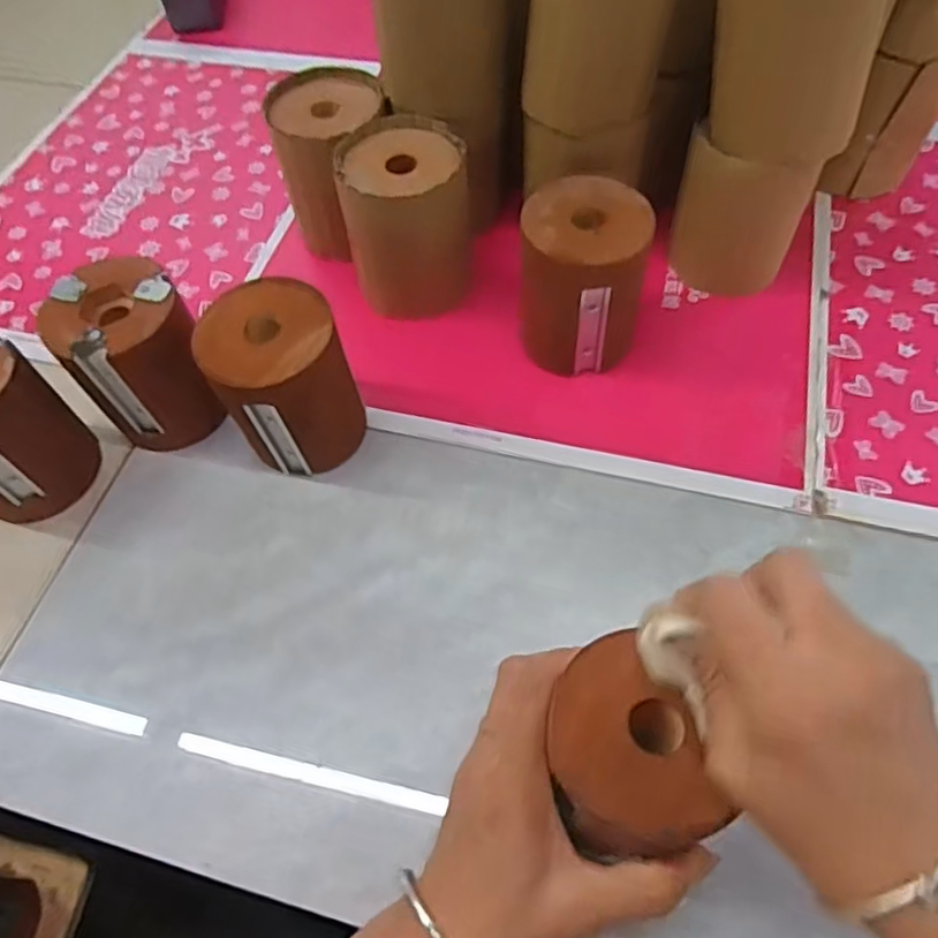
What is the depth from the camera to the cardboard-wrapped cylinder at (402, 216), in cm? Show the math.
Edge pixels: (397, 113), (411, 320)
Actual size across the view ≈ 14.6 cm
Apparent size = √((411 − 397)² + (320 − 113)²) = 207 px
Focal length ≈ 720 px
Depth = focal length × actual size / apparent size = 720 × 14.6 / 207 = 50.8 cm
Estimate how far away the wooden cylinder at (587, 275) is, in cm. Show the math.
Edge pixels: (587, 174), (587, 373)
Actual size across the view ≈ 12.9 cm
Apparent size = 373 − 174 = 199 px
Depth = focal length × actual size / apparent size = 720 × 12.9 / 199 = 46.7 cm
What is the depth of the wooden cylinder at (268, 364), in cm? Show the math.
Edge pixels: (244, 283), (310, 476)
Actual size across the view ≈ 12.4 cm
Apparent size = √((310 − 244)² + (476 − 283)²) = 204 px
Depth = focal length × actual size / apparent size = 720 × 12.4 / 204 = 43.8 cm
